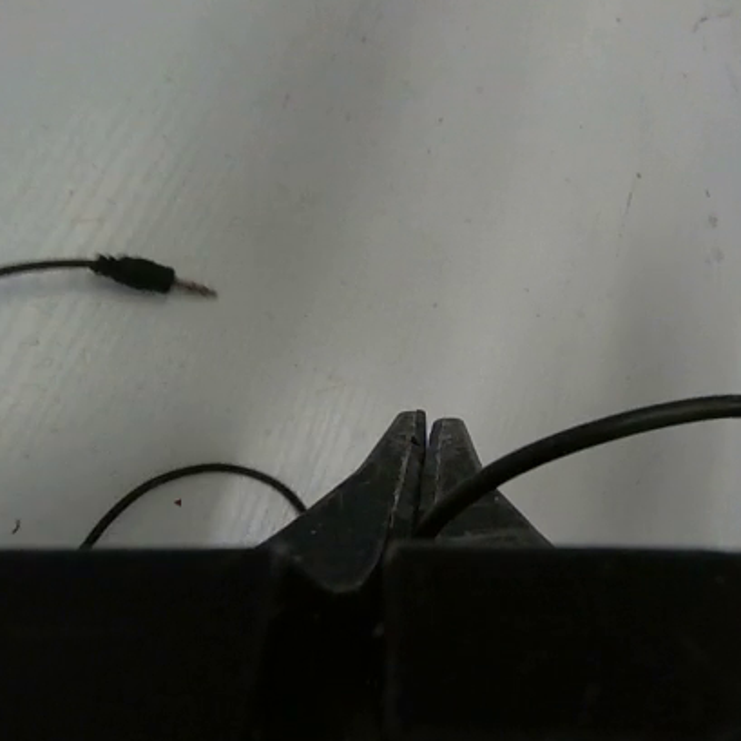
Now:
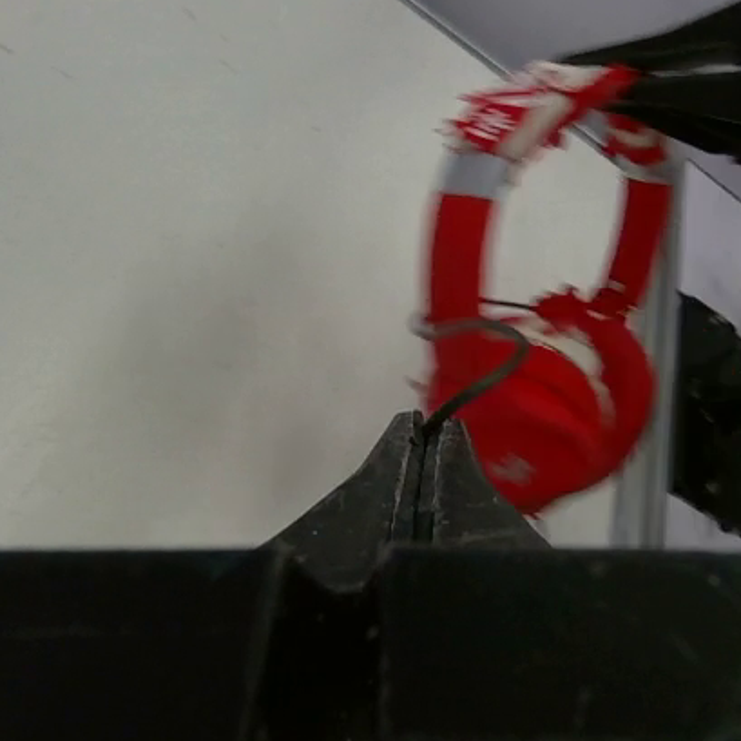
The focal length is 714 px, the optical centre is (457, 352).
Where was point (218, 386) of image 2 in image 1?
[341, 147]
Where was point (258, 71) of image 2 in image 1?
out of view
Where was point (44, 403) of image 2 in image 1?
[68, 157]
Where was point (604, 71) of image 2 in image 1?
moved
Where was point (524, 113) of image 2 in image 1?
out of view
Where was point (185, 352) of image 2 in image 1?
[290, 86]
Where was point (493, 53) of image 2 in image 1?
out of view
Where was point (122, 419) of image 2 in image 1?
[197, 192]
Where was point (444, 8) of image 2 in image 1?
out of view
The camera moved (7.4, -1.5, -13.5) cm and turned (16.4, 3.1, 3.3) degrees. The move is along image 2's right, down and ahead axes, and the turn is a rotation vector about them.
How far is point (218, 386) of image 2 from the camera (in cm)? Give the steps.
Same point in image 1: (341, 147)
Lens distortion: small
Corrected for the turn = (341, 147) rotated by (-16.4, -3.1, -3.3) degrees = (300, 364)
Disparity in x = 300 - 218 = 82 px
Pixels from centre = 300 - 457 = -157 px
Depth = (focal length * move right - pixels from centre * move ahead) / disparity = (714 * 7.4 - (-157) * (-13.5)) / 82 = (5283.6 - 2119.5) / 82 = 3164.1 / 82 = 38.6 cm
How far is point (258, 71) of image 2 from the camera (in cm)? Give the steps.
Same point in image 1: out of view, so can't triangulate
Depth by eye: about 48.4 cm
